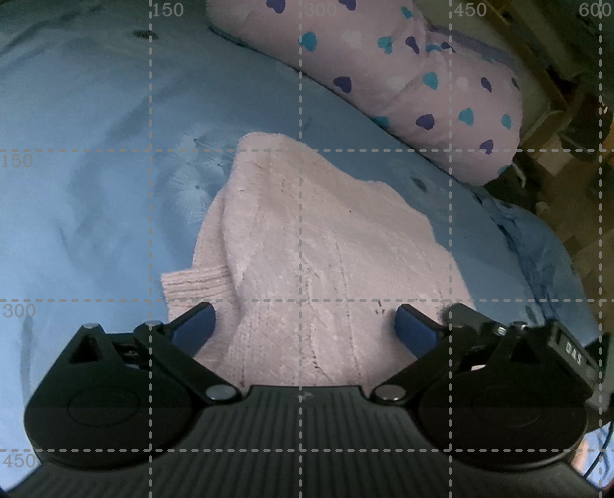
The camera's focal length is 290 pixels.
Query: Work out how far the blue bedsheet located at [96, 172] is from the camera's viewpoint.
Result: Approximately 17.4 centimetres
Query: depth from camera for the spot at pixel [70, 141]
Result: Approximately 17.2 centimetres
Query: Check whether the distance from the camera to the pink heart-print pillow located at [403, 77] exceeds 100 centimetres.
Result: No
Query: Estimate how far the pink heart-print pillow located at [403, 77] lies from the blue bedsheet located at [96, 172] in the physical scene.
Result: Approximately 59.7 centimetres
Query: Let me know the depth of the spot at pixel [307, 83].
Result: Approximately 55.2 centimetres
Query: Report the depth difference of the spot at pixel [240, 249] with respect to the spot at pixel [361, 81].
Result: Approximately -39.5 centimetres
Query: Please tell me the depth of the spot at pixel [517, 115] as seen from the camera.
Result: Approximately 58.0 centimetres
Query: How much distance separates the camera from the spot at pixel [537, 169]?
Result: Approximately 104.7 centimetres
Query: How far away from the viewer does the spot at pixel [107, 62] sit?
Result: Approximately 26.0 centimetres
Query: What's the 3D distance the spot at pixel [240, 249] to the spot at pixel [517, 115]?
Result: Approximately 83.4 centimetres
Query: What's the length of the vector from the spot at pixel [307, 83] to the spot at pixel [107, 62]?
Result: Approximately 41.0 centimetres
